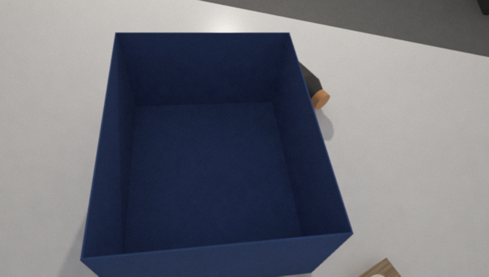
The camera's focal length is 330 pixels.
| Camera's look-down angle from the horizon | 54 deg |
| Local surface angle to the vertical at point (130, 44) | 0 deg |
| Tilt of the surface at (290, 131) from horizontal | 90 deg |
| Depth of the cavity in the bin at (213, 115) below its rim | 5.3 inches |
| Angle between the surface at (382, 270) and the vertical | 90 deg |
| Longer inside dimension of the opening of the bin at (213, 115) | 10.3 inches |
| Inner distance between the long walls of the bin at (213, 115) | 8.4 inches |
